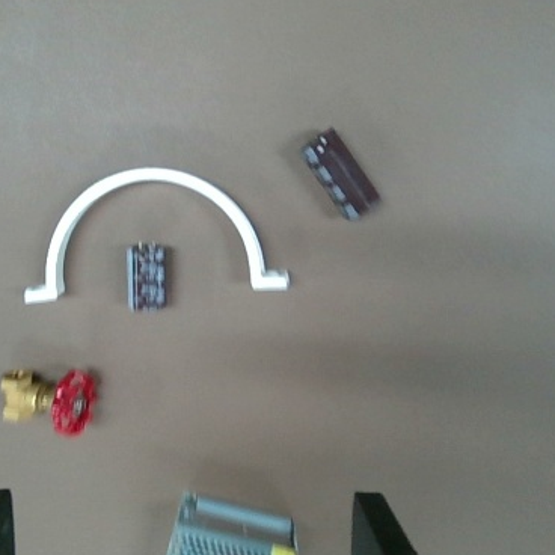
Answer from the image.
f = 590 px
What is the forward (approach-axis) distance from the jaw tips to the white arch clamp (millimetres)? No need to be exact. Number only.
271
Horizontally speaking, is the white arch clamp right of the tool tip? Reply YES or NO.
YES
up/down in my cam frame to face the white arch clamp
up
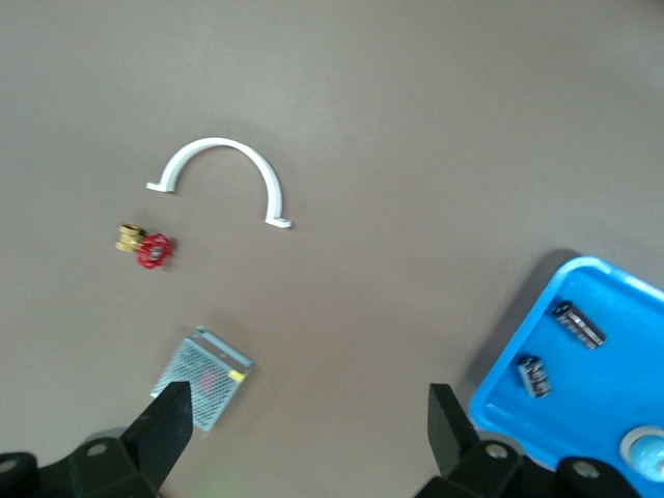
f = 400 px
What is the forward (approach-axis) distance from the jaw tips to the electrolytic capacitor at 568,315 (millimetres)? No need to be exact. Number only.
326
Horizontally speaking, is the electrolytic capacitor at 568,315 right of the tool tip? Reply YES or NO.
YES
